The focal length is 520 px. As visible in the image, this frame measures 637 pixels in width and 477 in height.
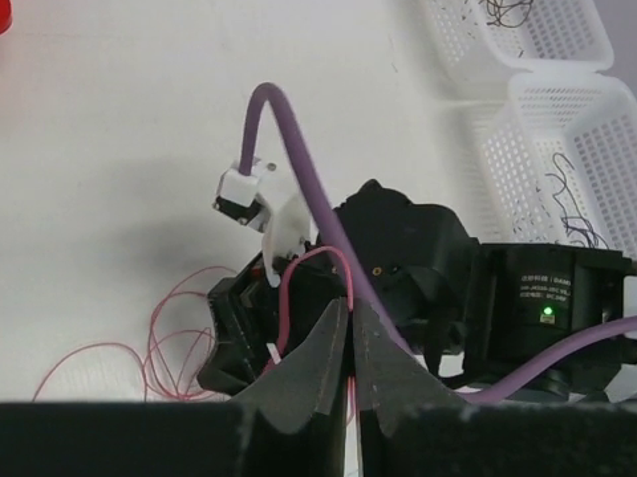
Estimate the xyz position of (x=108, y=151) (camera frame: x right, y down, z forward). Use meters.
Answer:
(-0.179, -0.074, 0.458)

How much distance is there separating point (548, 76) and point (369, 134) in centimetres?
23.8

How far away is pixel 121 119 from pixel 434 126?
1.194 feet

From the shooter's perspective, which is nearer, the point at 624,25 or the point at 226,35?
the point at 226,35

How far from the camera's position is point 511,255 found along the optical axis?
276 millimetres

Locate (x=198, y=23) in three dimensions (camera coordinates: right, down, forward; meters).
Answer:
(-0.121, -0.218, 0.540)

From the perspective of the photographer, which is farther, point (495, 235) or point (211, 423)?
point (495, 235)

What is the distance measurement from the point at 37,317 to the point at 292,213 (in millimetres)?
222

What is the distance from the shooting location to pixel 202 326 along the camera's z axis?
44.6cm

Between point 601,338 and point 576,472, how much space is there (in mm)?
244

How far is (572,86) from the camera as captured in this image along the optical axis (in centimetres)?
65.9

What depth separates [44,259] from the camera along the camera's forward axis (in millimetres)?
411

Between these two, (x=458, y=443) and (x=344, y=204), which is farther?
(x=344, y=204)

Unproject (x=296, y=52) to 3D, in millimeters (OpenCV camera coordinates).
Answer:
(-24, -206, 584)

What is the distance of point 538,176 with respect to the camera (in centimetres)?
55.6

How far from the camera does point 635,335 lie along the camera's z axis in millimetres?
239

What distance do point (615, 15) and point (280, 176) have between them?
0.696 metres

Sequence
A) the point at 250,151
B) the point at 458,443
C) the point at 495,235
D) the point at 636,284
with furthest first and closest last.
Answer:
1. the point at 495,235
2. the point at 250,151
3. the point at 636,284
4. the point at 458,443

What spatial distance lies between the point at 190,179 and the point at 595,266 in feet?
1.144

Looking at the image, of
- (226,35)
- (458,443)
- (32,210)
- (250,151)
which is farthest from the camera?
(226,35)

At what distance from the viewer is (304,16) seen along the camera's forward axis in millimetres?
606

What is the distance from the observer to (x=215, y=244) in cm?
47.4

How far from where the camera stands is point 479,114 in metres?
0.688
